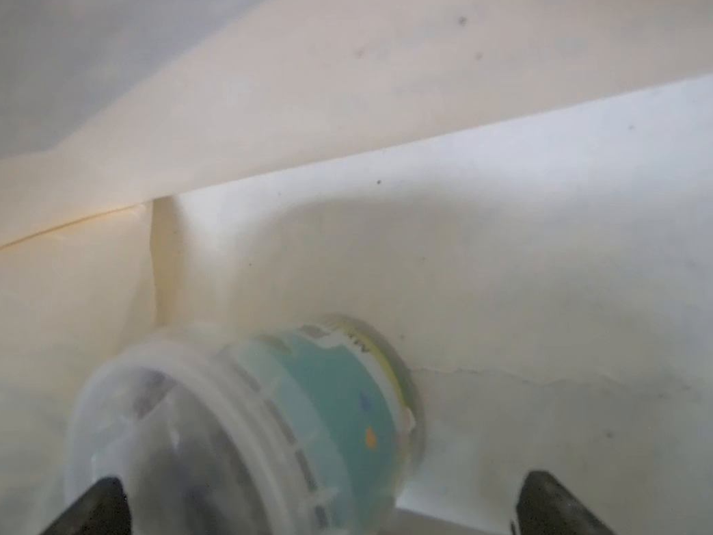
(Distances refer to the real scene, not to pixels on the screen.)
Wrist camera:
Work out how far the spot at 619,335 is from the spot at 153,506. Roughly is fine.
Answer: 11 cm
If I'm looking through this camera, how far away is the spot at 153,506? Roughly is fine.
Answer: 10 cm
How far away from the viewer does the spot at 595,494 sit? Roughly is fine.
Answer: 12 cm
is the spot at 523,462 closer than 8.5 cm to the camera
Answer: no
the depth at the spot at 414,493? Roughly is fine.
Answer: 14 cm
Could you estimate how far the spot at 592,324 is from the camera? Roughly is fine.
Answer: 12 cm
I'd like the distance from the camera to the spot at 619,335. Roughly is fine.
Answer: 12 cm
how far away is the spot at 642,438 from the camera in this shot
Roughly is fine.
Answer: 11 cm
